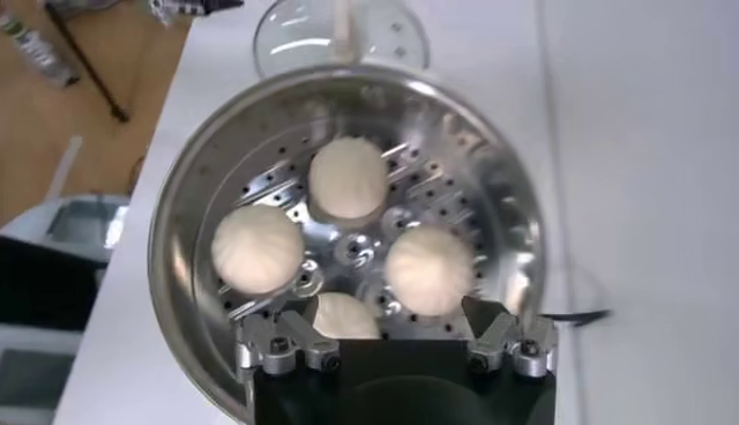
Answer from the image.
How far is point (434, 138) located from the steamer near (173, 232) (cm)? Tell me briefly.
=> Approximately 25.1 cm.
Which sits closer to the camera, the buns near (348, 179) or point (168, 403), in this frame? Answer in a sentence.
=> The closer one is the buns near (348, 179).
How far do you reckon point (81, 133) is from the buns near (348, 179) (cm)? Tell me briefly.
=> About 149.2 cm, straight-line.
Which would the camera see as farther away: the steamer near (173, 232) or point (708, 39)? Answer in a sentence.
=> I think point (708, 39).
